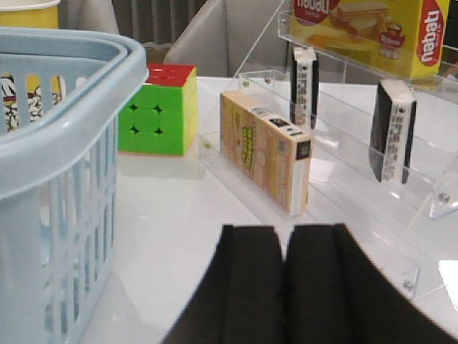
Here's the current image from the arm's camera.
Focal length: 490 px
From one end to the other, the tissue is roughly 0.082 metres.
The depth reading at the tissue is 0.393 metres.
